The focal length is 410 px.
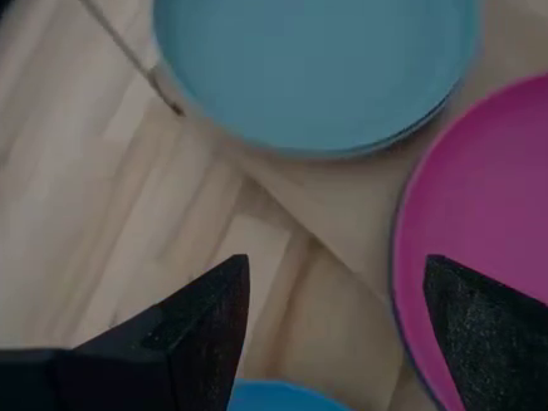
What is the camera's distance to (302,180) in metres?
0.231

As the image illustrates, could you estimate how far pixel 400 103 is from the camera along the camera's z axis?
22.6cm

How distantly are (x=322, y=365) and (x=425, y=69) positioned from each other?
0.610 ft

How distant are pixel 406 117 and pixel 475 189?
0.175 ft

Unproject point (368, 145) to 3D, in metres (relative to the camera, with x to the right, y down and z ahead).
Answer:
(0.050, -0.032, 0.212)

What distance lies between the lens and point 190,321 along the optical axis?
0.070 metres

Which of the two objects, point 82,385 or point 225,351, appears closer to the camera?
point 82,385

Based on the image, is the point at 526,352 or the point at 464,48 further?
the point at 464,48

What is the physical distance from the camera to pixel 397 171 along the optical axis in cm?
22.6

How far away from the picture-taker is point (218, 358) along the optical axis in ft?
0.264

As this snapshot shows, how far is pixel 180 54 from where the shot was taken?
244mm

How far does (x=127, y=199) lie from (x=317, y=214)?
144 millimetres

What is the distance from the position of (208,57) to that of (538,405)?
241 mm

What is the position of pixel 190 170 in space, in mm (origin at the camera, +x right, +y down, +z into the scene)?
(-59, -25, 294)

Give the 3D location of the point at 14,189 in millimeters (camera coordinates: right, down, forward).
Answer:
(-186, -12, 307)

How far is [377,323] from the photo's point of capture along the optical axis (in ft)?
0.813

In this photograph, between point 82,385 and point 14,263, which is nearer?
point 82,385

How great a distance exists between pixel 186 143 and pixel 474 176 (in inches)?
7.69

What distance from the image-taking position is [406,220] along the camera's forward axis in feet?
0.619

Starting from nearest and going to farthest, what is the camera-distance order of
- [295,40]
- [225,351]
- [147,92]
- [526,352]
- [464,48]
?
1. [526,352]
2. [225,351]
3. [464,48]
4. [295,40]
5. [147,92]

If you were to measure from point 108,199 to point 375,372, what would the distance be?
0.696ft

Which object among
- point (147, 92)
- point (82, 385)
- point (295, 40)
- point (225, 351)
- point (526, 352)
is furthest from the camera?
point (147, 92)

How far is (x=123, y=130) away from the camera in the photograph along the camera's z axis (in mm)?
311
